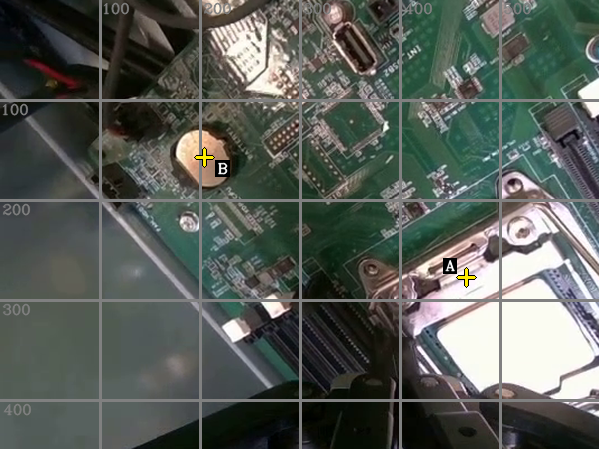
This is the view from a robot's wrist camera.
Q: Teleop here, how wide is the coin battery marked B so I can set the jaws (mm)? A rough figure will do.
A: Around 20 mm.
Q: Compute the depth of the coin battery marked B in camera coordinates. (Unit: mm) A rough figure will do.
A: Around 148 mm.
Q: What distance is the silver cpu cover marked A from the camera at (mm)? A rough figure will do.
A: Around 144 mm.
